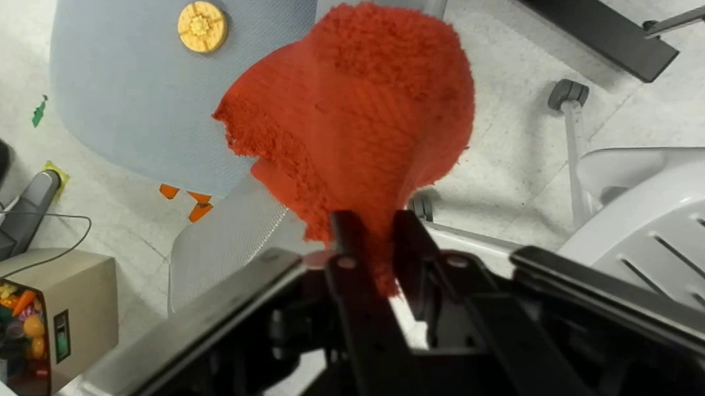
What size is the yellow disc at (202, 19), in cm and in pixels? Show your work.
Physical size ≈ 7.2 cm
Edges: (202, 1), (202, 52)
Size in the image = 52 − 1 = 51 px
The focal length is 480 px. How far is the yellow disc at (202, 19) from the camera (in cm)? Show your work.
Depth = focal length × physical size ÷ size in the image = 480 × 7.2 ÷ 51 = 67.8 cm
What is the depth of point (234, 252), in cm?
35.1
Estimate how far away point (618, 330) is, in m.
0.103
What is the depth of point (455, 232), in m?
1.090
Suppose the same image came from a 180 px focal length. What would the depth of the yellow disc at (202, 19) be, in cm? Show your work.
Depth = focal length × physical size ÷ size in the image = 180 × 7.2 ÷ 51 = 25.4 cm
